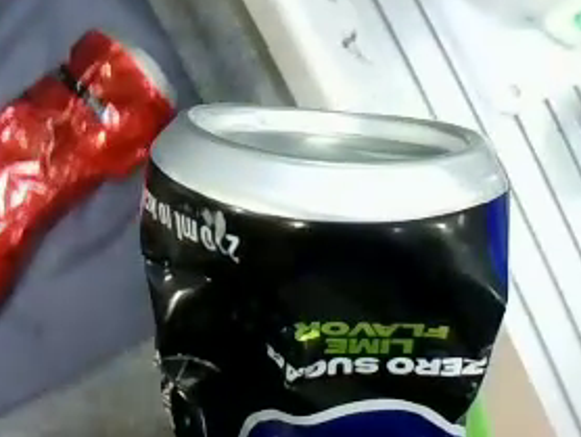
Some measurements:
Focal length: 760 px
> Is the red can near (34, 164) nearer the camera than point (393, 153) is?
no
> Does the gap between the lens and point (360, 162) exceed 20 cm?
no
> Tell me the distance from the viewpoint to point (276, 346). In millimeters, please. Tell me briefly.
The camera is separated from point (276, 346) by 102 mm.
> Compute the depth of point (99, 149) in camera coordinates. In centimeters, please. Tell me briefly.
The distance from the camera to point (99, 149) is 30.3 cm.
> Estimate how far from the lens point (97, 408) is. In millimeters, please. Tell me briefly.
Point (97, 408) lies at roughly 314 mm from the camera.
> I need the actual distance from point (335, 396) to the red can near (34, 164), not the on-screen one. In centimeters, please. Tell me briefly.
The 3D distance between point (335, 396) and the red can near (34, 164) comes to 22.1 cm.
